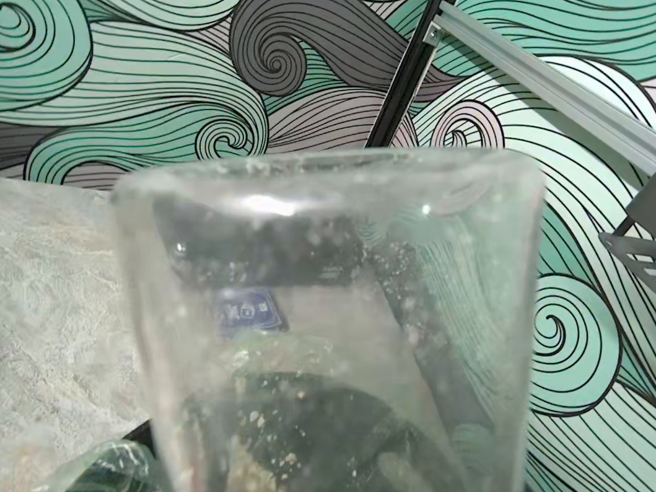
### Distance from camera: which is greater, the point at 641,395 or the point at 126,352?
The point at 126,352.

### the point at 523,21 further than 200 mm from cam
Yes.

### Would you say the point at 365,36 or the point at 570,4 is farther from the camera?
The point at 365,36.

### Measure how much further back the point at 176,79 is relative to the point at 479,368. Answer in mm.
Approx. 549 mm.

